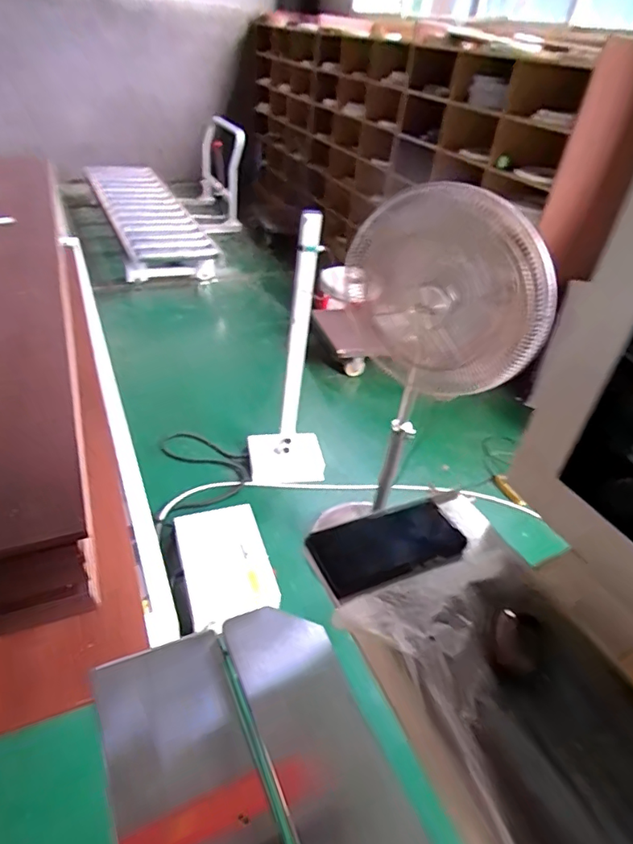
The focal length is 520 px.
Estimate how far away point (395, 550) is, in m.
0.54
